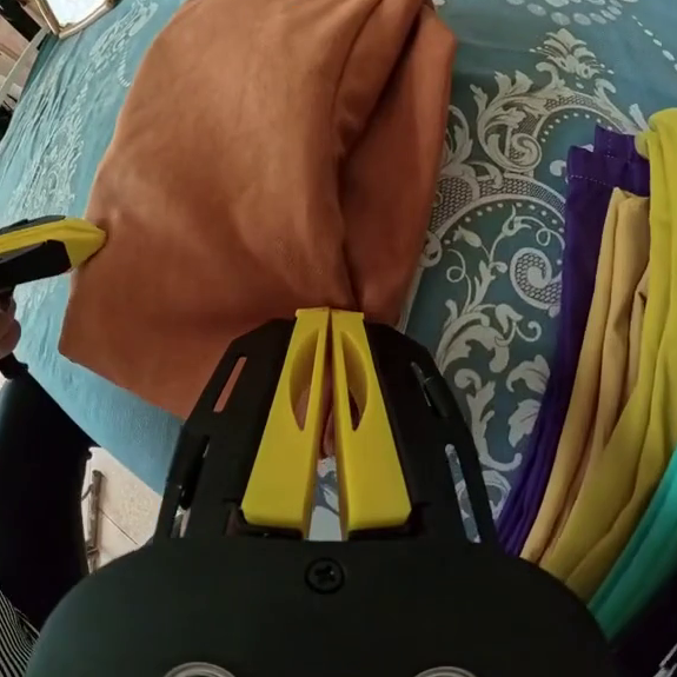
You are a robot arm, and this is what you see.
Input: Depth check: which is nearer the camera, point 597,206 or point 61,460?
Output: point 597,206
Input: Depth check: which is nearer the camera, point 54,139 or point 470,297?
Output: point 470,297
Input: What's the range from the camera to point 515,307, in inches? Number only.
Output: 8.0
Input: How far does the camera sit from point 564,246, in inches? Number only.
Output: 7.2
